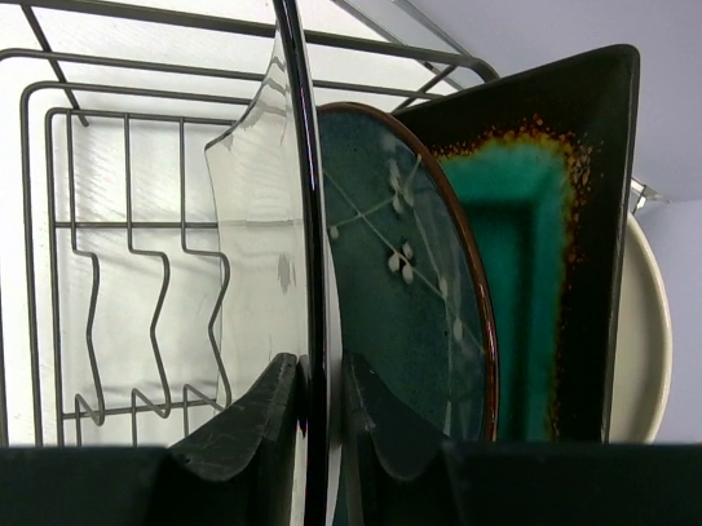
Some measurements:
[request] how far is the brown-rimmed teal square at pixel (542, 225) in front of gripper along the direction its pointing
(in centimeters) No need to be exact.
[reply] 5 centimeters.
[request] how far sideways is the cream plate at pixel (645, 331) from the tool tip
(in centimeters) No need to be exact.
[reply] 13 centimeters to the right.
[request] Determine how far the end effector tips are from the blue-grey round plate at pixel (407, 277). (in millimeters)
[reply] 63 millimeters.
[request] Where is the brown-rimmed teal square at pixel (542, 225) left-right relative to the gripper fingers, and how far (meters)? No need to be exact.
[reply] 0.08 meters to the right.
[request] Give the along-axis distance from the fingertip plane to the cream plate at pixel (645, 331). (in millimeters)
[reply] 34 millimeters.
